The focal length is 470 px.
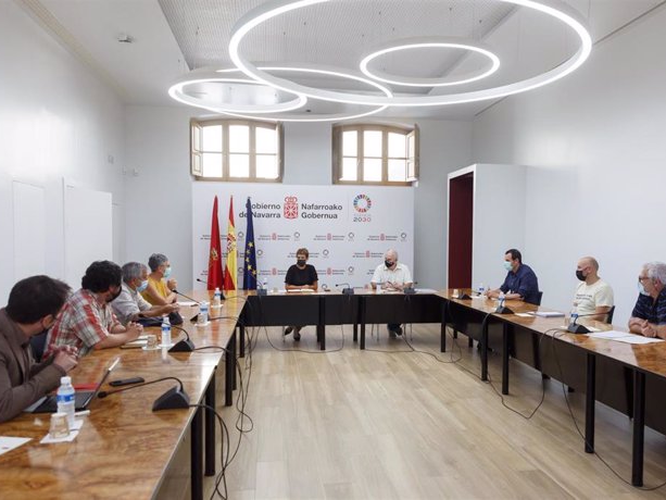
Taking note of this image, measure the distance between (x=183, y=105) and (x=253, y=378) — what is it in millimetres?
5321

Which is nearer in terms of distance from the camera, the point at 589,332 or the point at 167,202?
the point at 589,332

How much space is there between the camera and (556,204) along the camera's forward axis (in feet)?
19.7

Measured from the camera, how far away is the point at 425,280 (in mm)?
8687

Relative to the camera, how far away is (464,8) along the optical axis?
4.84 metres

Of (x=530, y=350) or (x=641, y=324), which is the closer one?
(x=641, y=324)

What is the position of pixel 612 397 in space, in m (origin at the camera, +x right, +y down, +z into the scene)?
(1.73, 0.91, 2.87)

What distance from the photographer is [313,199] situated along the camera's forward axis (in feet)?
25.2

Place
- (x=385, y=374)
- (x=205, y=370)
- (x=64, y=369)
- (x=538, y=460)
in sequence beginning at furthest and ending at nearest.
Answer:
(x=385, y=374) > (x=538, y=460) > (x=205, y=370) > (x=64, y=369)

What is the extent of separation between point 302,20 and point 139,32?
176 centimetres

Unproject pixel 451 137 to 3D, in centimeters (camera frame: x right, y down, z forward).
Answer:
(220, -209, 869)

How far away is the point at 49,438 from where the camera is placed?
1491 millimetres

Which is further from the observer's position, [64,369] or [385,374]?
[385,374]

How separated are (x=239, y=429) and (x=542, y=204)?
197 inches

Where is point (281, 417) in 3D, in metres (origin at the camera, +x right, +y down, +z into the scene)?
(-0.37, 1.23, 3.47)

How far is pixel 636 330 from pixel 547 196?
132 inches

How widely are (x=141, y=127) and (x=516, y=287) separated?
6.37 metres

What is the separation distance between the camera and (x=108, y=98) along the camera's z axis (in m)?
6.92

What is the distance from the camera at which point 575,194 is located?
563 cm

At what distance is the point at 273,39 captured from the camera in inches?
225

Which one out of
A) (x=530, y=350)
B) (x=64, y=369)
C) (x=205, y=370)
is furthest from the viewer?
(x=530, y=350)

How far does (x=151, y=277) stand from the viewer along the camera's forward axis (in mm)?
4500

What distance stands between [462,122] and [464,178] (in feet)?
5.32
